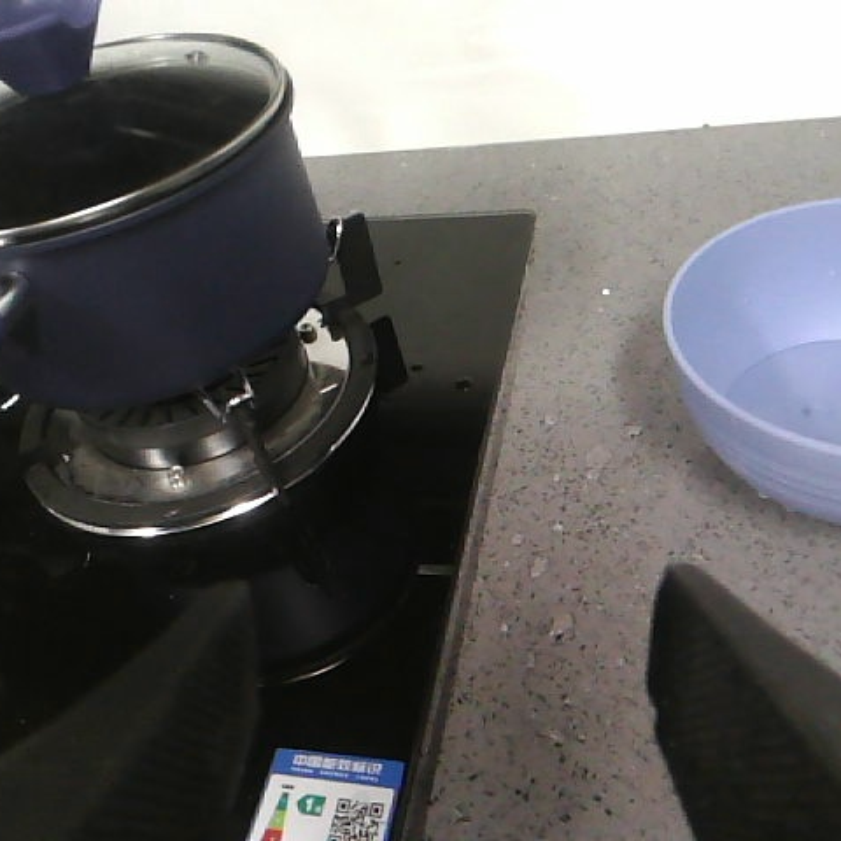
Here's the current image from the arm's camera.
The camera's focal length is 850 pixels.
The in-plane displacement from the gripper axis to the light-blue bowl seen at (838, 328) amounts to 17 centimetres right and 3 centimetres down.
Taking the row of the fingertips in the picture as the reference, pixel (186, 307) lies above it.
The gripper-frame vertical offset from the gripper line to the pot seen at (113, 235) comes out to 2 centimetres up.
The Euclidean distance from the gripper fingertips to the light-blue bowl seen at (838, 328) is 32 centimetres.
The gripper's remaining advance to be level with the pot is 19 centimetres.
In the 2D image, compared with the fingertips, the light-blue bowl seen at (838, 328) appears higher.
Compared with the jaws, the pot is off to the left.
